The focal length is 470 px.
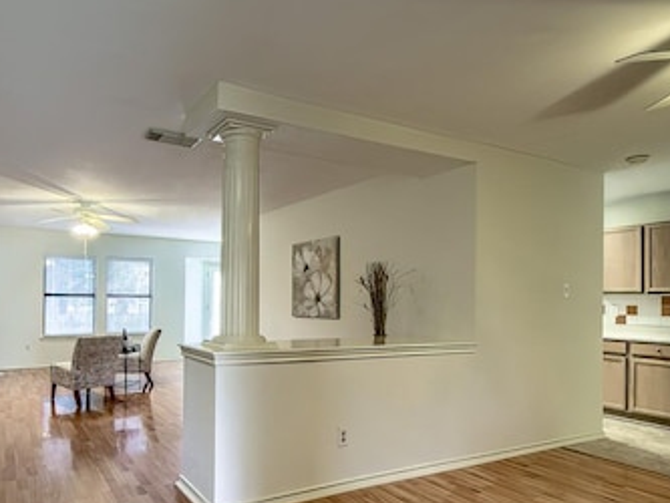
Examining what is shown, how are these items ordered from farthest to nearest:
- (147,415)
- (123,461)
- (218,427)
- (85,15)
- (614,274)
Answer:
(614,274), (147,415), (123,461), (218,427), (85,15)

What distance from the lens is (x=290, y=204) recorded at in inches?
253

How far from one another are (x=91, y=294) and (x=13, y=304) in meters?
1.30

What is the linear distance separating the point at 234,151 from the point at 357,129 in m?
0.89

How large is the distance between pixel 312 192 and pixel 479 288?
243 centimetres

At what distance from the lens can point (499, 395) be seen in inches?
161

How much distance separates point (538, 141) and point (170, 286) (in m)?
7.03

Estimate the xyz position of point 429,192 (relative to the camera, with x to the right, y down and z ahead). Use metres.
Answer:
(0.77, -0.50, 4.46)

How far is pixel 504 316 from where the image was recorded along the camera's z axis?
4.15 metres

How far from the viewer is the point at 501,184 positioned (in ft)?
13.8

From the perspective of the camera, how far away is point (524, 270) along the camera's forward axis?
4312 millimetres

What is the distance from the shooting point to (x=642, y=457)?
4.27m

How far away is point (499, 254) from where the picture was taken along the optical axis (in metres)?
4.15

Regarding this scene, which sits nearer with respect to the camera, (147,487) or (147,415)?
(147,487)

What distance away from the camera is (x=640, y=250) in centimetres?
591

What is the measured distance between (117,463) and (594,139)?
442cm

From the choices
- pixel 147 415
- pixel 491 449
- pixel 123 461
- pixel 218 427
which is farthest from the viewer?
pixel 147 415

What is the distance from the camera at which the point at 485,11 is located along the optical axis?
7.32 feet

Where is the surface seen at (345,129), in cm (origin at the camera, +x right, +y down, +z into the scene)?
(2, -80, 327)

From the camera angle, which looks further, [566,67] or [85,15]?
[566,67]

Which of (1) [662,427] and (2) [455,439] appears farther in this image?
(1) [662,427]

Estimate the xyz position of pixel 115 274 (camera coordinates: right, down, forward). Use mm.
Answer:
(-4195, 456, 8282)

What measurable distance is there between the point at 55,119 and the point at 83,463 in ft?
8.54
